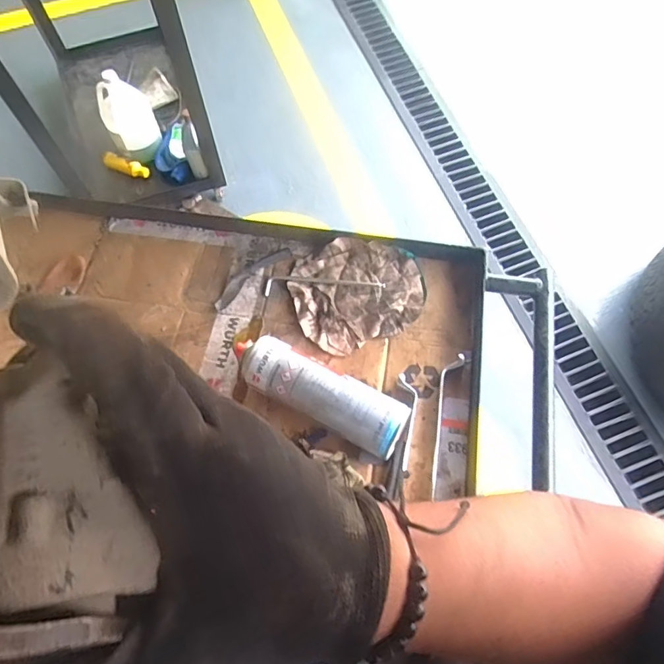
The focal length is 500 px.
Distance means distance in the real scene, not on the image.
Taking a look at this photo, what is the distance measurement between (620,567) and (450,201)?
157.8 centimetres

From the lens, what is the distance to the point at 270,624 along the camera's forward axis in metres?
0.153

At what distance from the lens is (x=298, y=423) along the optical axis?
0.613 metres

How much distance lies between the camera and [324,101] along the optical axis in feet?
5.802

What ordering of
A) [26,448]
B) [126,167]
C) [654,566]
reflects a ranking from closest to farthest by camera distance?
[26,448] → [654,566] → [126,167]

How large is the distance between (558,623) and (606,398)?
134.9cm

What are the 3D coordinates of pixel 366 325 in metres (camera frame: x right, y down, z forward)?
(0.045, -0.008, 0.653)

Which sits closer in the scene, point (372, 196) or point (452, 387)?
point (452, 387)

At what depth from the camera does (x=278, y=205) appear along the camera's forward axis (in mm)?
1732

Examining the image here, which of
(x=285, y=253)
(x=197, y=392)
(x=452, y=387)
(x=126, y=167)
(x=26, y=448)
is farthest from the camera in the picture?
(x=126, y=167)

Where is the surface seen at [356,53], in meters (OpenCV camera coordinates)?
(0.094, -1.093, 1.982)

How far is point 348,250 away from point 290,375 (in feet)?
0.697

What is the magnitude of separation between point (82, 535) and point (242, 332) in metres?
0.532

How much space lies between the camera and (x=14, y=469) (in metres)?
0.143

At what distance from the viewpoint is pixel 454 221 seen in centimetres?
163.7

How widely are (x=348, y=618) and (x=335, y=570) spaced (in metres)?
0.018

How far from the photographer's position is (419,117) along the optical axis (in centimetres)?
192.3

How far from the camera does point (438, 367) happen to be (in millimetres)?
634

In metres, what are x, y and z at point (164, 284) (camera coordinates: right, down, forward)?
(-0.232, -0.066, 0.699)

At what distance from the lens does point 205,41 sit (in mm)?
1814

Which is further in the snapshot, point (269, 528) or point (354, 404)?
point (354, 404)

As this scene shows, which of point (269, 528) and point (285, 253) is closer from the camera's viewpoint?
point (269, 528)

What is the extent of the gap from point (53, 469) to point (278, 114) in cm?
188.5
